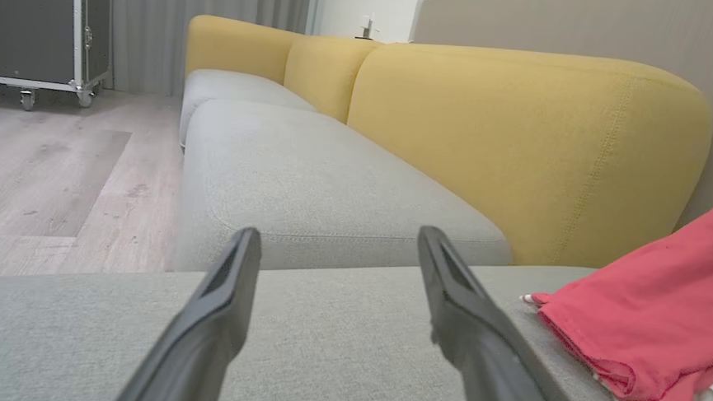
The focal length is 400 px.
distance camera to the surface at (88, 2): 2081 mm
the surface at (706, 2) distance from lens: 814 mm
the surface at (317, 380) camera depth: 249 mm
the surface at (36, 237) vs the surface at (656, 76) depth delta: 280 mm
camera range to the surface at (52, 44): 1945 mm
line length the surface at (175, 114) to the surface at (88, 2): 771 mm
